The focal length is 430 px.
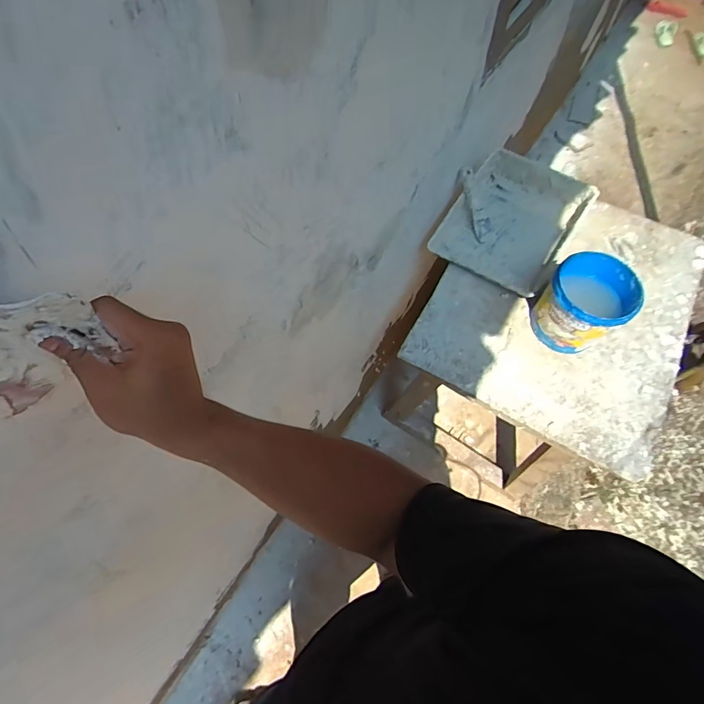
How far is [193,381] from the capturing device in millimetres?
306

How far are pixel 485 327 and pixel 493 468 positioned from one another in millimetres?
547

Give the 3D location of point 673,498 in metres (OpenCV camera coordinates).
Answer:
(1.089, 0.498, 1.448)

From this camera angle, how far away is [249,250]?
0.47 metres

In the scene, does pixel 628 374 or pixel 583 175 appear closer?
pixel 628 374

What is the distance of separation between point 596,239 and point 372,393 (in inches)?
29.57

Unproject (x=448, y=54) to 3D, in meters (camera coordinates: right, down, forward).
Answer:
(0.156, -0.478, 0.686)

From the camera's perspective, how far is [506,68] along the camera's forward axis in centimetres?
103.2

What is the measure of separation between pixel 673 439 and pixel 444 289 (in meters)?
1.18

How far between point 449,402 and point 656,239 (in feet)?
2.43

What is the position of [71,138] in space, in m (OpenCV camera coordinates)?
(-0.167, -0.127, 0.254)

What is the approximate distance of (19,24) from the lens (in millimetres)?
207

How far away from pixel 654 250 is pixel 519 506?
83.8 centimetres

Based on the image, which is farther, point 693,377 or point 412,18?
point 693,377

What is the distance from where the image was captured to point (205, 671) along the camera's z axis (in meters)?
1.10

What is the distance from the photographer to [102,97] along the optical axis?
0.26 meters

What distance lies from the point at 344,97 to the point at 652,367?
0.89m

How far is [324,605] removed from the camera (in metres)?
1.16

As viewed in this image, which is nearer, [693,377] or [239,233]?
[239,233]

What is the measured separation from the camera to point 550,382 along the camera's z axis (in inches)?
36.54

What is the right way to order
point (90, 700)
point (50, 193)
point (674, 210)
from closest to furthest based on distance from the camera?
point (50, 193) < point (90, 700) < point (674, 210)

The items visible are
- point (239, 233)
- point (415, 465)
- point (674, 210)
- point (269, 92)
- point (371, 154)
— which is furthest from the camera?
point (674, 210)

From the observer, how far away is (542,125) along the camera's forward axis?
6.774 feet
